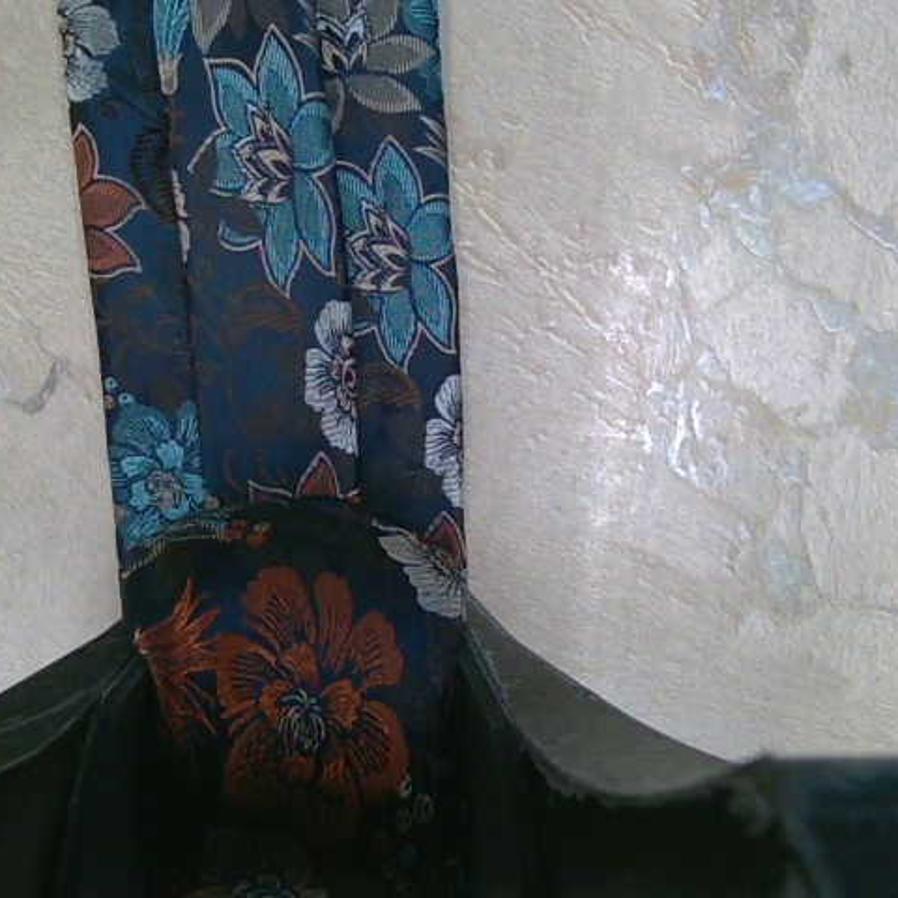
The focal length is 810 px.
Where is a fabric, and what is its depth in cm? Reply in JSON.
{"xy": [255, 103], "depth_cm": 14.6}
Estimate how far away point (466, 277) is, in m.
0.16
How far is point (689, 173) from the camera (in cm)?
16.2
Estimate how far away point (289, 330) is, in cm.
14.8
